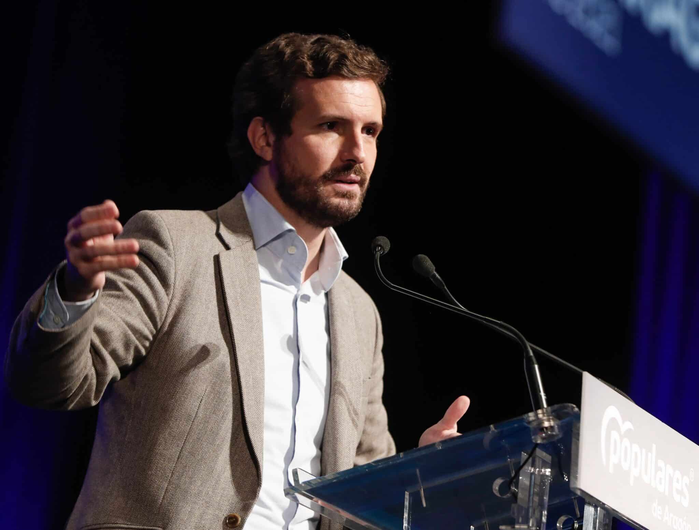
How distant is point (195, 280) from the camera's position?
430 cm

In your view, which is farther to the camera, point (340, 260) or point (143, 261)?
point (340, 260)

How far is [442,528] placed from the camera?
335cm

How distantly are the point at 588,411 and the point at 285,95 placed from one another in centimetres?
264

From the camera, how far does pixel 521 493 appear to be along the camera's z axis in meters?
3.01

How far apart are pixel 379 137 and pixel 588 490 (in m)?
5.29

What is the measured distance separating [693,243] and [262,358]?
14.3ft

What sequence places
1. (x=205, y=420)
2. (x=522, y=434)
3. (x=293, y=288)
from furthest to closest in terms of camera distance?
(x=293, y=288)
(x=205, y=420)
(x=522, y=434)

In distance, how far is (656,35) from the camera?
292 inches

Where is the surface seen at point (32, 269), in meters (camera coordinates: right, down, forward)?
(-1.01, 0.01, 5.53)

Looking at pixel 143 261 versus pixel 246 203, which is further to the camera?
pixel 246 203

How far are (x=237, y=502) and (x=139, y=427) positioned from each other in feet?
0.95

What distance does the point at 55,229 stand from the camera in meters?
5.68

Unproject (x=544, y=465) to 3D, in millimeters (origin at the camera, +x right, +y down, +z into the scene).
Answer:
(338, 348, 3023)

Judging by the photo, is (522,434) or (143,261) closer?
(522,434)

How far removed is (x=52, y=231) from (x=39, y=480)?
81 centimetres

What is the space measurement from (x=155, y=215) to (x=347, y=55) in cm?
104

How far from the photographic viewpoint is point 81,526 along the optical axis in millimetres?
3861

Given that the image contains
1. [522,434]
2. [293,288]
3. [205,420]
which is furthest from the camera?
[293,288]

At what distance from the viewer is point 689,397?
25.6ft

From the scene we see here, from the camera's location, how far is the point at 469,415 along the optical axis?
25.6ft

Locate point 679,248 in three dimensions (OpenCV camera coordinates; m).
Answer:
(1.54, -0.08, 8.13)

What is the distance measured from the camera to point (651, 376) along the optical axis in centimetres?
782
